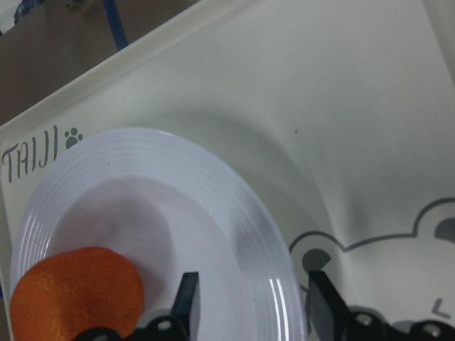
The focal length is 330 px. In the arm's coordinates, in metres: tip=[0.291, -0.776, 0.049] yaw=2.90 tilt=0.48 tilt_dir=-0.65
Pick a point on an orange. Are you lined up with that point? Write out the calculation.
Orange: pixel (79, 290)
Going straight down, the gripper lands at: (273, 278)
Gap right in the picture ≈ -0.098 m
Gap up in the picture ≈ -0.005 m
Picture right, in the arm's axes = (cos(yaw), sin(yaw)) = (cos(2.90), sin(2.90)) = (-0.971, 0.239)
Picture up, in the arm's axes = (-sin(yaw), cos(yaw)) = (-0.239, -0.971)
Move = gap right · picture right + gap up · picture up = -0.098 · (-0.971, 0.239) + (-0.005) · (-0.239, -0.971) = (0.096, -0.019) m
Goal = tip + move = (0.291, -0.776) + (0.096, -0.019) = (0.387, -0.795) m
Length of the move = √(0.096² + (-0.019)²) = 0.098 m
Lined up (within 0.02 m)? 0.098 ≥ 0.02, so no
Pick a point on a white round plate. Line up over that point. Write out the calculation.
White round plate: pixel (138, 192)
Going straight down, the gripper lands at: (273, 278)
Gap right in the picture ≈ -0.090 m
Gap up in the picture ≈ 0.051 m
Picture right, in the arm's axes = (cos(yaw), sin(yaw)) = (cos(2.90), sin(2.90)) = (-0.971, 0.239)
Picture up, in the arm's axes = (-sin(yaw), cos(yaw)) = (-0.239, -0.971)
Move = gap right · picture right + gap up · picture up = -0.090 · (-0.971, 0.239) + 0.051 · (-0.239, -0.971) = (0.075, -0.071) m
Goal = tip + move = (0.291, -0.776) + (0.075, -0.071) = (0.366, -0.847) m
Length of the move = √(0.075² + (-0.071)²) = 0.103 m
Lined up before the move (within 0.02 m)? 0.103 ≥ 0.02, so no
